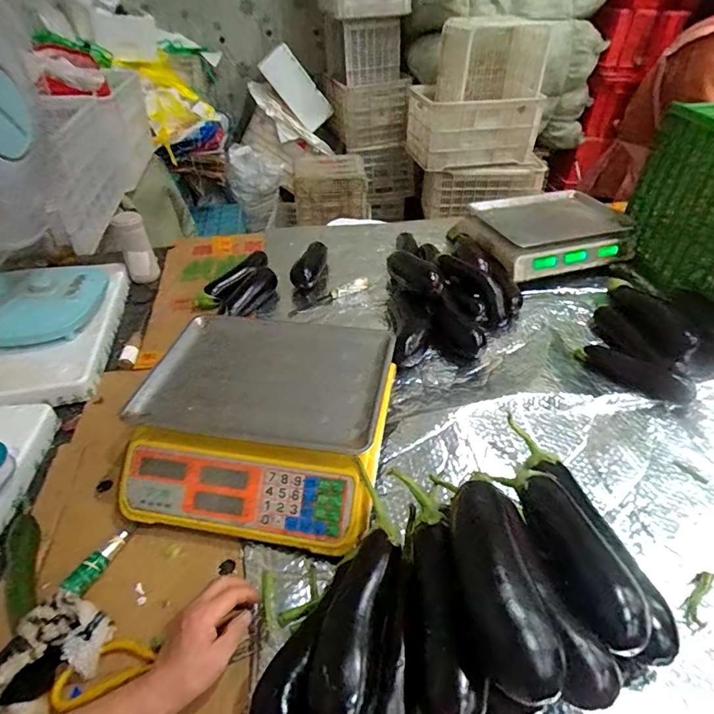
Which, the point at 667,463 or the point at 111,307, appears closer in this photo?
the point at 667,463

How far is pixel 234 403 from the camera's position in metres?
0.64

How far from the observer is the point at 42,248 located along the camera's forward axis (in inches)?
46.49

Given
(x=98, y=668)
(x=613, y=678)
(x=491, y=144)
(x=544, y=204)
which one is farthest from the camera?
(x=491, y=144)

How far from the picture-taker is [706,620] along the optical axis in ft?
1.67

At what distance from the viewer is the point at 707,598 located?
1.739 feet

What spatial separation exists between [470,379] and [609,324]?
32.4 centimetres

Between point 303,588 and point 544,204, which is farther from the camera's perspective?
point 544,204

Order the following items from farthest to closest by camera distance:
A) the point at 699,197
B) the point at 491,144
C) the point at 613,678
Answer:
1. the point at 491,144
2. the point at 699,197
3. the point at 613,678

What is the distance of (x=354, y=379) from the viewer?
0.65 m

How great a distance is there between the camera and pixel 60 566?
580 millimetres

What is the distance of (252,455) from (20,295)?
657 millimetres

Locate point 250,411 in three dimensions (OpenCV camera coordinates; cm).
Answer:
(-14.5, 7.5, 62.4)

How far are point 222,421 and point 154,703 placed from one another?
305 mm

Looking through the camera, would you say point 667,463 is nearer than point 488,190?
Yes

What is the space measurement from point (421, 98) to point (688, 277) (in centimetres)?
196.2

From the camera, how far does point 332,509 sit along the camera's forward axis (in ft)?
1.86

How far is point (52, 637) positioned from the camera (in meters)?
0.48

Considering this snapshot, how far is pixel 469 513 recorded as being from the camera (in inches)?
17.94

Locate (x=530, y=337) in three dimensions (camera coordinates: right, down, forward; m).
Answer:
(0.344, -0.039, 0.913)

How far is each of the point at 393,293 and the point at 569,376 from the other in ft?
1.33

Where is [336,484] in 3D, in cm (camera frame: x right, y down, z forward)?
(-2.5, 15.8, 57.0)

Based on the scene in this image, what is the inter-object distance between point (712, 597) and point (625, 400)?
0.32 metres
